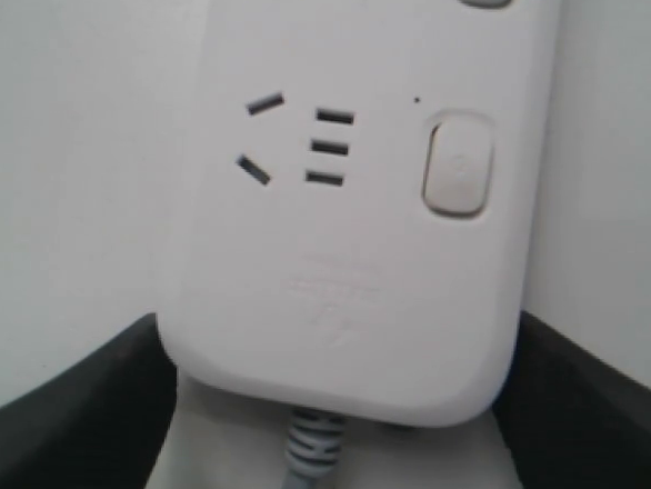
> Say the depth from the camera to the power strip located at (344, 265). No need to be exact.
The camera is 10 centimeters from the power strip located at (344, 265).
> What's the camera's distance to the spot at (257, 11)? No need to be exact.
It's about 11 centimeters away.
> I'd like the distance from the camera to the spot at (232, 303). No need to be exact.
Roughly 10 centimeters from the viewpoint.
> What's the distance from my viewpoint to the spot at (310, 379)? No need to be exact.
Roughly 10 centimeters from the viewpoint.
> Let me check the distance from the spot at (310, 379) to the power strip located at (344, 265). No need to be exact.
My estimate is 2 centimeters.
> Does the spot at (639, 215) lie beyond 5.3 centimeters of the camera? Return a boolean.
true
